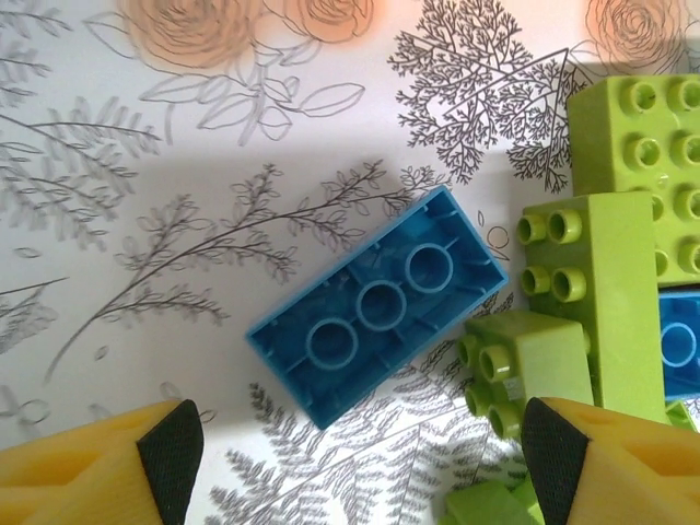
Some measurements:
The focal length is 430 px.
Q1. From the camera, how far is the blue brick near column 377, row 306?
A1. 11.8 cm

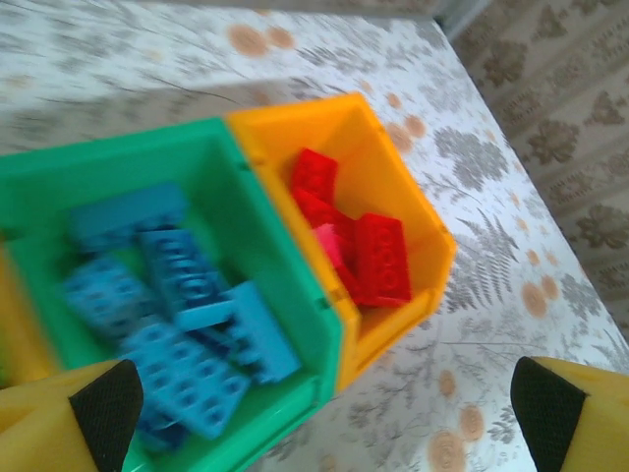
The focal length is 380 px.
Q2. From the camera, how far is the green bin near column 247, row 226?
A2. 22.6 cm

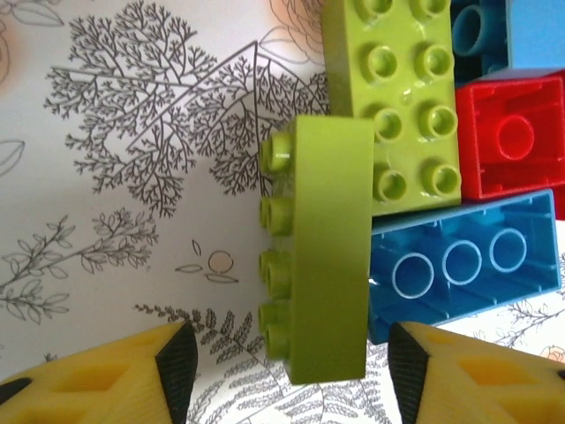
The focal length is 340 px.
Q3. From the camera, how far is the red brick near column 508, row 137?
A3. 10.0 cm

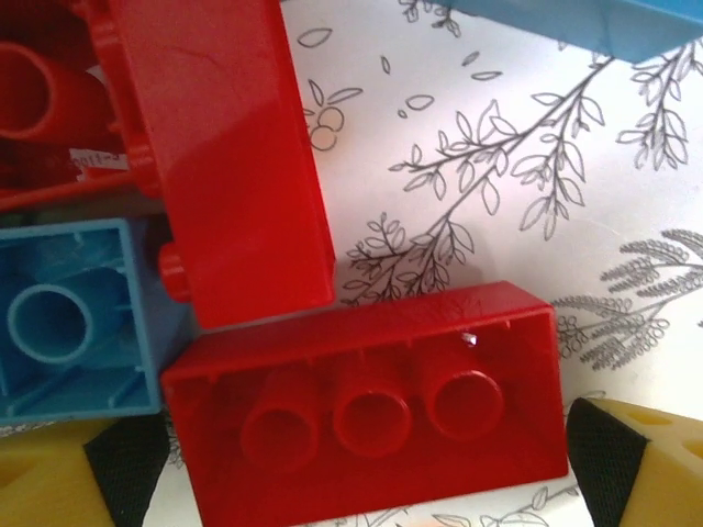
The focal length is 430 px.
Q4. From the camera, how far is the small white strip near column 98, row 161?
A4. 8.4 cm

